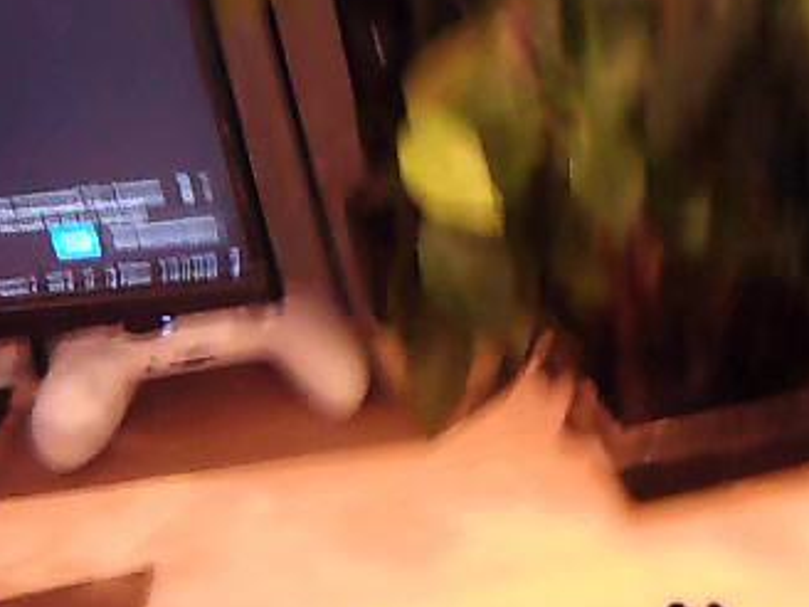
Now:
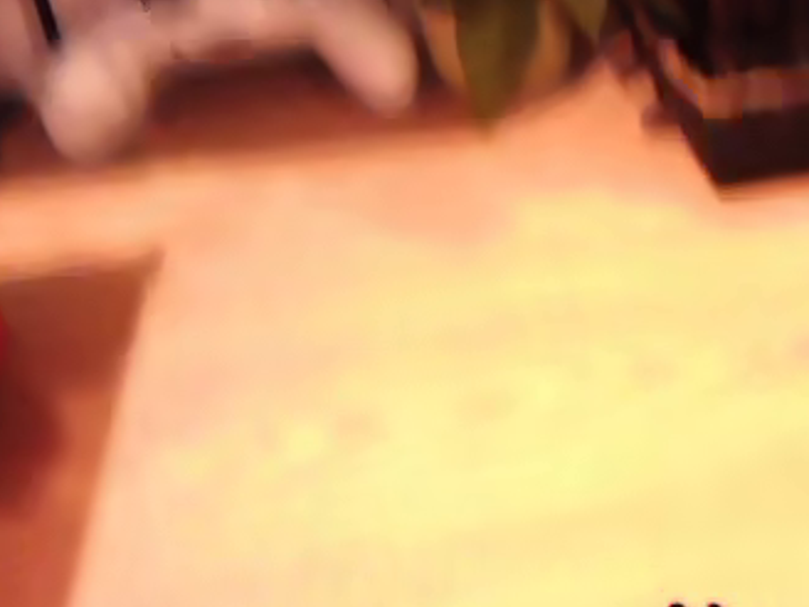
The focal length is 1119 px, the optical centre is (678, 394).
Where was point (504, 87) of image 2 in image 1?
[445, 408]
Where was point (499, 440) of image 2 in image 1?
out of view
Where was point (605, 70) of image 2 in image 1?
[531, 371]
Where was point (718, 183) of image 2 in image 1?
[631, 498]
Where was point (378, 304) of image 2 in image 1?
out of view
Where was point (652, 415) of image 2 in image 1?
out of view
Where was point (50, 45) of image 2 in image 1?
[35, 359]
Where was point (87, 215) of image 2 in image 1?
[76, 532]
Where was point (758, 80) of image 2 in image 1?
[662, 427]
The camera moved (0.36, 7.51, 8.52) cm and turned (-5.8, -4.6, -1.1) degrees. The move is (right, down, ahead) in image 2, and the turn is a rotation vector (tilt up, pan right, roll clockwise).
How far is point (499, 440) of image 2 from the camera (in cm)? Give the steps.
Same point in image 1: out of view, so can't triangulate
Estimated depth ~ 31.5 cm
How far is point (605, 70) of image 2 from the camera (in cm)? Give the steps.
Same point in image 1: (531, 371)
Lens distortion: small
Without the rotation = (531, 371) rotated by (5.8, 4.6, 1.1) degrees = (623, 256)
Shift in y = 256 - 70 = 186 px
Pixels from centre = 256 - 394 = -138 px
Depth = (focal length * move down - pixels from centre * move ahead) / shift = (1119 * 7.51 - (-138) * 8.52) / 186 = (8403.69 - (-1175.76)) / 186 = 9579.45 / 186 = 51.5 cm
